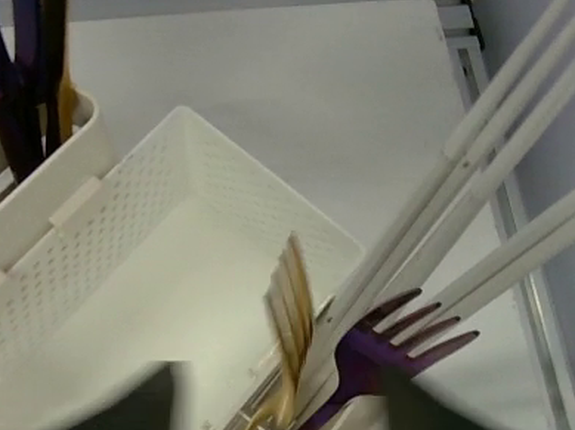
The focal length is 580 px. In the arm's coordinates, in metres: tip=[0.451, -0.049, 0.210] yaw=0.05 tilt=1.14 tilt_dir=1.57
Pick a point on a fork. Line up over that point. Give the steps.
Fork: pixel (365, 350)
Where the gripper would land: (256, 402)
Offset right in the image ≈ 0.034 m
Offset up in the image ≈ 0.014 m
Image right, in the arm's axes = (cos(yaw), sin(yaw)) = (cos(0.05), sin(0.05)) = (0.999, 0.050)
Image up, in the arm's axes = (-sin(yaw), cos(yaw)) = (-0.050, 0.999)
Move = offset right × image right + offset up × image up = 0.034 × (0.999, 0.050) + 0.014 × (-0.050, 0.999) = (0.033, 0.016) m
New position = tip + move = (0.451, -0.049) + (0.033, 0.016) = (0.484, -0.033) m
Length of the move = √(0.033² + 0.016²) = 0.037 m
Lined up to begin with (within 0.02 m)? 0.037 ≥ 0.02, so no
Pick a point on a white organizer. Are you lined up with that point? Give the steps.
White organizer: pixel (150, 266)
Where the gripper would land: (256, 402)
Offset right in the image ≈ -0.058 m
Offset up in the image ≈ 0.095 m
Image right, in the arm's axes = (cos(yaw), sin(yaw)) = (cos(0.05), sin(0.05)) = (0.999, 0.050)
Image up, in the arm's axes = (-sin(yaw), cos(yaw)) = (-0.050, 0.999)
Move = offset right × image right + offset up × image up = -0.058 × (0.999, 0.050) + 0.095 × (-0.050, 0.999) = (-0.063, 0.092) m
New position = tip + move = (0.451, -0.049) + (-0.063, 0.092) = (0.388, 0.043) m
Length of the move = √((-0.063)² + 0.092²) = 0.112 m
Lined up (within 0.02 m)? 0.112 ≥ 0.02, so no
